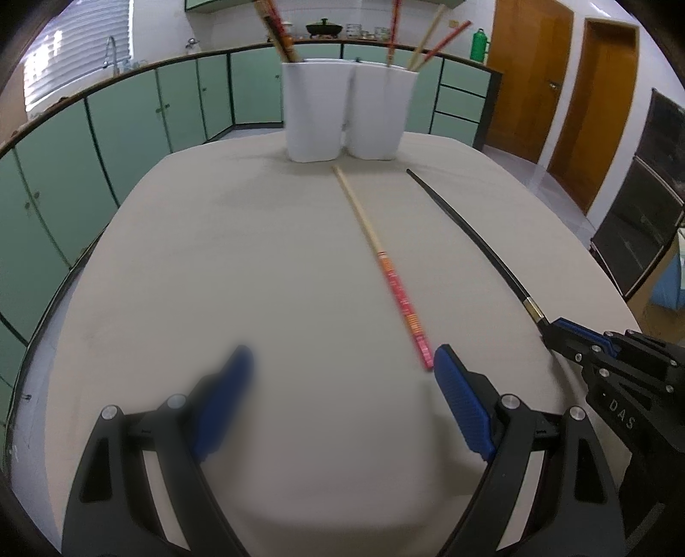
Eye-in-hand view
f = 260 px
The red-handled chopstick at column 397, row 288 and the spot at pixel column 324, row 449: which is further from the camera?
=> the red-handled chopstick at column 397, row 288
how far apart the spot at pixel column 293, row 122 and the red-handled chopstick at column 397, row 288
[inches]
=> 8.3 in
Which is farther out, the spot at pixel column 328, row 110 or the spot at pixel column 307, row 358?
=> the spot at pixel column 328, row 110
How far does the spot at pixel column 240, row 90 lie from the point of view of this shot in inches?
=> 64.8 in
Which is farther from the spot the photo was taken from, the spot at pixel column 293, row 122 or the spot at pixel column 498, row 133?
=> the spot at pixel column 498, row 133
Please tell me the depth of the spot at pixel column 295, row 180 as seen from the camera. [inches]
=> 9.9 in
